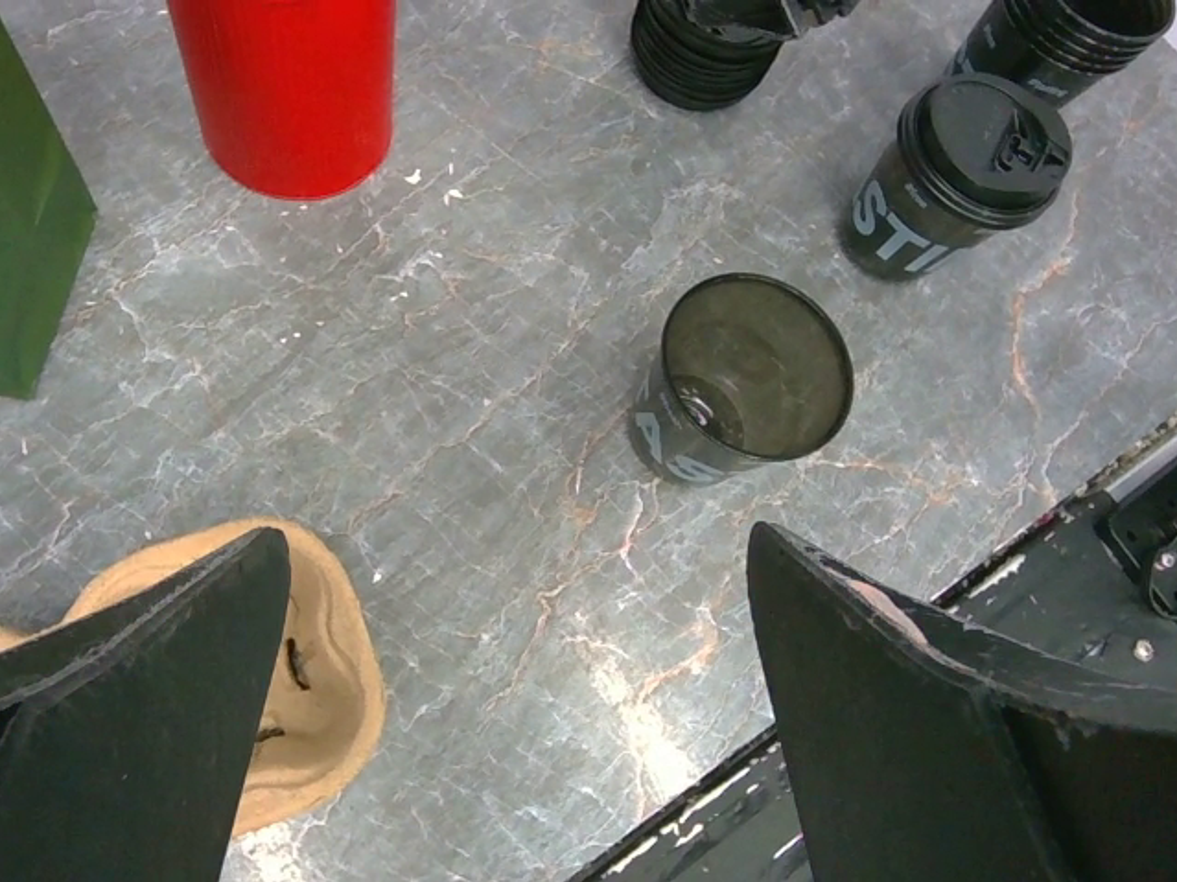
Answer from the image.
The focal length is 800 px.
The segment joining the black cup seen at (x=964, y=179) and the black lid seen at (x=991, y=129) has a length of 41mm.
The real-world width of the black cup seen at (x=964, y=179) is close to 78mm.
